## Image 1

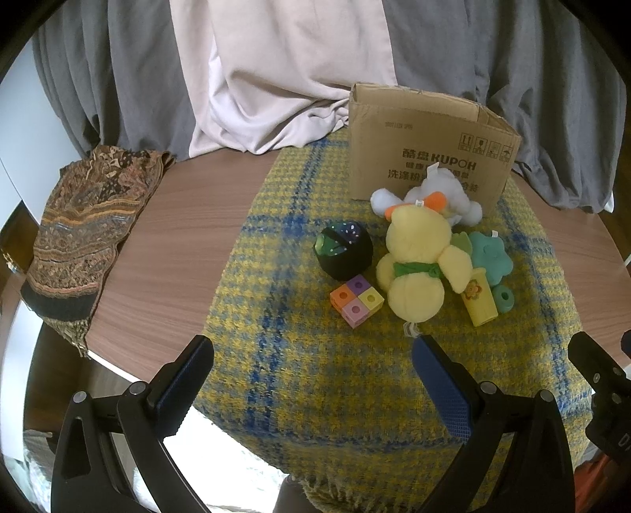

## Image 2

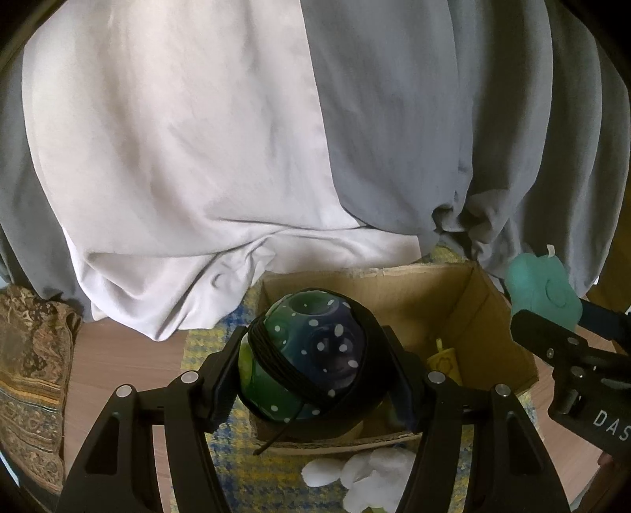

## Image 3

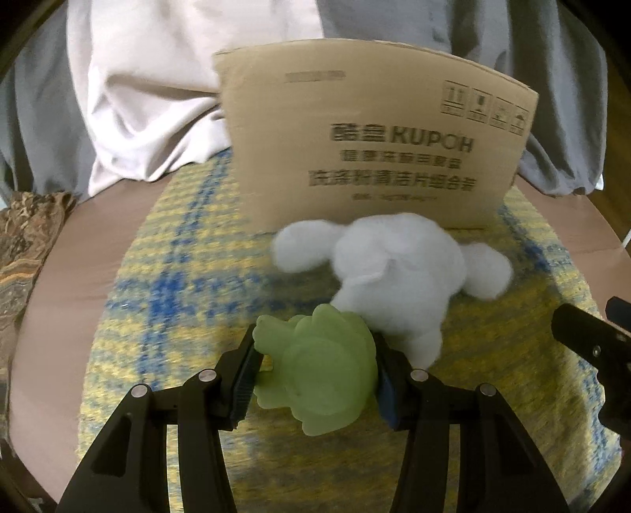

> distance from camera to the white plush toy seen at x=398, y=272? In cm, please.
9.7
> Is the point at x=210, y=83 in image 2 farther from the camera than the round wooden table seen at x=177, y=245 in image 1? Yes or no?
no
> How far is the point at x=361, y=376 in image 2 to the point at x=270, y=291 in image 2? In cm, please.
16.9
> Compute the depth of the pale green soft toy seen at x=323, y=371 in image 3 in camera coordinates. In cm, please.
8.5
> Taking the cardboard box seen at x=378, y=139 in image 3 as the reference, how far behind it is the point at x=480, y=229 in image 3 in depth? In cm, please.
6.7
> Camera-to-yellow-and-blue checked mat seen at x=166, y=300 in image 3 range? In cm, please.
17.0
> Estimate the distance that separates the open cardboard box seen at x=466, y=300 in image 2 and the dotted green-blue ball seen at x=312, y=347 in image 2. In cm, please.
25.3
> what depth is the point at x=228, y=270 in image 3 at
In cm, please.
18.6
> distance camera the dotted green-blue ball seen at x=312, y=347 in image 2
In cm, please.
7.0
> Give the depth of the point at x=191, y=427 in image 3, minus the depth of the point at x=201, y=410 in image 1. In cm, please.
-14.5
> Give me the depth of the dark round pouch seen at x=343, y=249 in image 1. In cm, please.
23.5
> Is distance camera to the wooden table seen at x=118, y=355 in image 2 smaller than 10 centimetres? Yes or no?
no
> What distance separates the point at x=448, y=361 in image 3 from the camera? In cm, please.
13.0
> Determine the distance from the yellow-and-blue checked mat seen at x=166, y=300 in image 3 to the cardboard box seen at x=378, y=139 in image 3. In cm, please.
19.8
